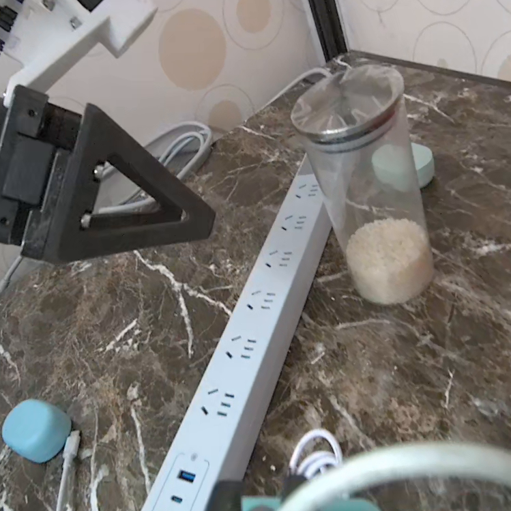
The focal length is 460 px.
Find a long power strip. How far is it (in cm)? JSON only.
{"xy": [215, 439], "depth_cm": 29.9}
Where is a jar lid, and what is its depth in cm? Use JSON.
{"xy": [346, 106], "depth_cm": 27.1}
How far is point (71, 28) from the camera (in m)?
0.234
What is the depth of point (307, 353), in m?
0.355
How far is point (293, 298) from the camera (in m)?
0.369
